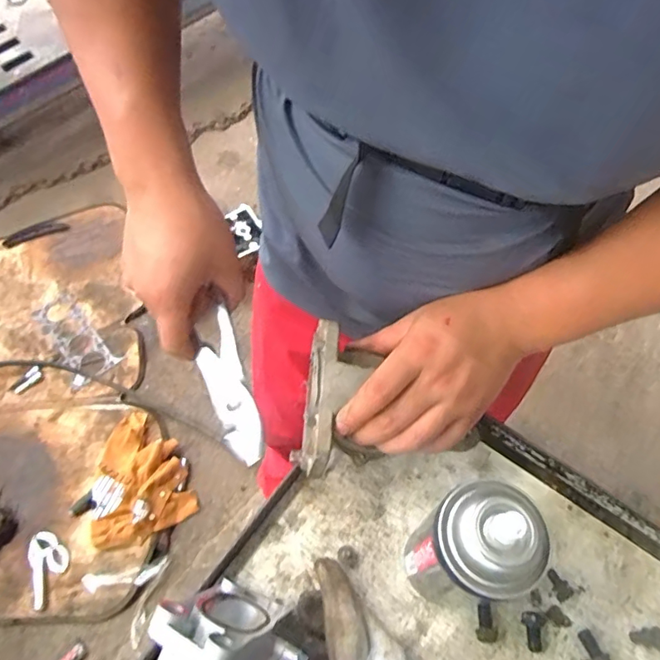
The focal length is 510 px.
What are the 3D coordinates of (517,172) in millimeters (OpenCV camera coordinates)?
(101, -85, 275)

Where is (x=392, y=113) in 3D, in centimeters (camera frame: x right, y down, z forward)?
(3.2, -11.0, 26.0)

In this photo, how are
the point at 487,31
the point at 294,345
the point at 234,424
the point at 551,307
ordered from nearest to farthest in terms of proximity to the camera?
1. the point at 487,31
2. the point at 551,307
3. the point at 234,424
4. the point at 294,345

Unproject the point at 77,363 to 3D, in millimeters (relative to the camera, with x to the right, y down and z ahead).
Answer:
(-728, 97, 1471)

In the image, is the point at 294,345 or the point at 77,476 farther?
the point at 77,476

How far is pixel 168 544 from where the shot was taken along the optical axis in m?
1.208

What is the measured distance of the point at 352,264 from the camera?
389 mm

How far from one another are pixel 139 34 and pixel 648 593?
1.774 feet

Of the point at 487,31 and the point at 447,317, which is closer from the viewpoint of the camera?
the point at 487,31

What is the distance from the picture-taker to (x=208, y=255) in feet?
1.271

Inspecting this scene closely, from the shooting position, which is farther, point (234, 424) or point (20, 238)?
point (20, 238)

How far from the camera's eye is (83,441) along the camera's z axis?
1346 mm

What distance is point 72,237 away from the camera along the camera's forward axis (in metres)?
1.663

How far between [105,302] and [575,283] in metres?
1.486

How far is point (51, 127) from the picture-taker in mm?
1846

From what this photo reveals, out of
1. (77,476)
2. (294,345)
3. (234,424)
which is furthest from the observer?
(77,476)

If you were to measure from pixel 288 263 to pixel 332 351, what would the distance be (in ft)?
0.514

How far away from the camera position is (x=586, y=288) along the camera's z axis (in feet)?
1.166

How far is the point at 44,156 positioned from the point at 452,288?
190.5 centimetres

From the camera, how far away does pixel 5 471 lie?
51.14 inches

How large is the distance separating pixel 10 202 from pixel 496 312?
6.139ft

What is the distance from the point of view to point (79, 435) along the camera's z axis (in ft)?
4.452

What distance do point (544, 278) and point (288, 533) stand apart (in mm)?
272
